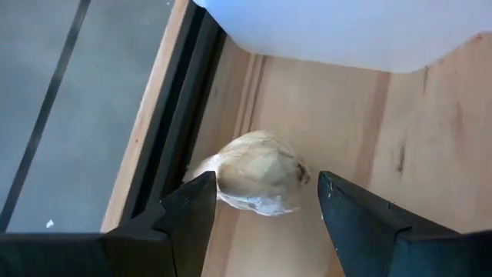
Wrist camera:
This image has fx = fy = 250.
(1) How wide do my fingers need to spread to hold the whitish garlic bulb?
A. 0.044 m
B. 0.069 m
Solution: A
